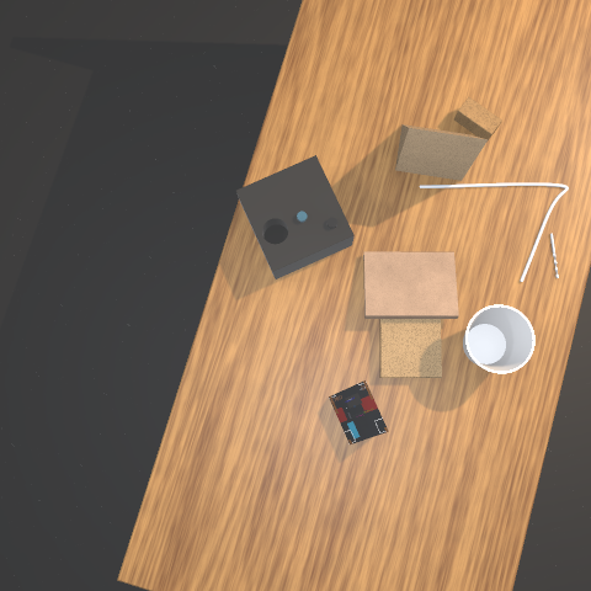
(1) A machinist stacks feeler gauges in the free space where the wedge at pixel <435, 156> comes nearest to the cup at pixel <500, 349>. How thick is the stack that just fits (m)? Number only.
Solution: 0.201
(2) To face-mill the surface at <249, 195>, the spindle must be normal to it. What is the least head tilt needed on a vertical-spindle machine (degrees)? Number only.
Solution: 0
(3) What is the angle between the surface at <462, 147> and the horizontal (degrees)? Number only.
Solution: 90
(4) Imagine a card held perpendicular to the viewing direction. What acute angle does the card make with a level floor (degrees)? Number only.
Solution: 9
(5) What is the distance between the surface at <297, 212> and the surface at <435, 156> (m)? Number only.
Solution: 0.206
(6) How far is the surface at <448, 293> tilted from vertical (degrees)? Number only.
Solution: 77
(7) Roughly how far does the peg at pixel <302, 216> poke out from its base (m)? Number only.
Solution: 0.007
